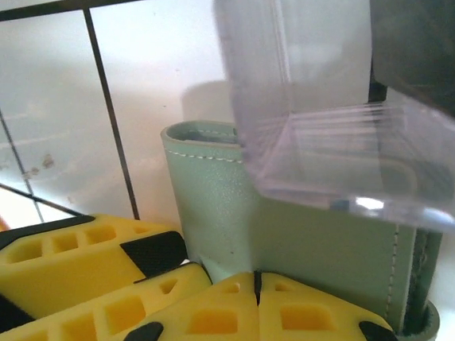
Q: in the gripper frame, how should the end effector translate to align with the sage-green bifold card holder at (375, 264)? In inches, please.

Approximately 1.0 inches to the right and 1.0 inches up.

